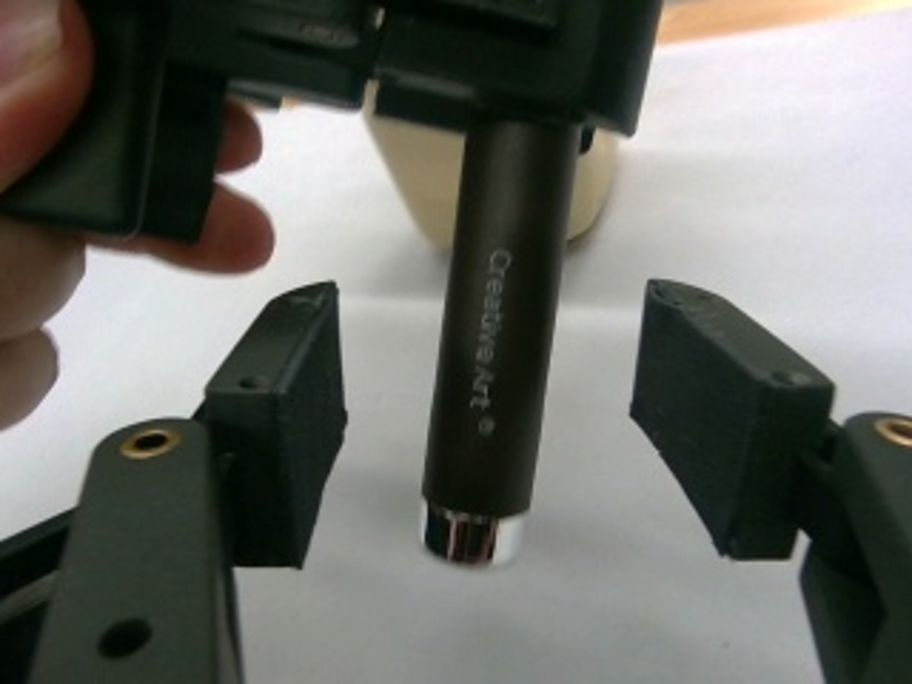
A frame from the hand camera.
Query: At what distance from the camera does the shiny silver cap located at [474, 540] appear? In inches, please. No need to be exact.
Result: About 4 inches
